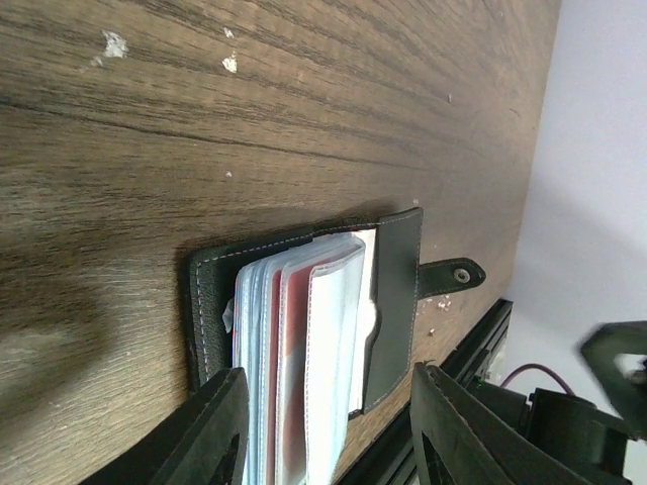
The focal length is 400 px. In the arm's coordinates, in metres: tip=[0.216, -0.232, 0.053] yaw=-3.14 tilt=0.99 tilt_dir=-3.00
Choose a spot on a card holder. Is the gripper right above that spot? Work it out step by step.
Card holder: pixel (209, 270)
Going straight down, the gripper lands at: (214, 341)
Error right in the image ≈ 0.002 m
Error up in the image ≈ 0.022 m
Image right, in the arm's axes = (cos(yaw), sin(yaw)) = (cos(-3.14), sin(-3.14)) = (-1.000, -0.002)
Image up, in the arm's axes = (-sin(yaw), cos(yaw)) = (0.002, -1.000)
Move = error right × image right + error up × image up = 0.002 × (-1.000, -0.002) + 0.022 × (0.002, -1.000) = (-0.002, -0.022) m
Target = tip + move = (0.216, -0.232) + (-0.002, -0.022) = (0.214, -0.254) m
Length of the move = √((-0.002)² + (-0.022)²) = 0.022 m
Lined up (within 0.02 m)? 0.022 ≥ 0.02, so no
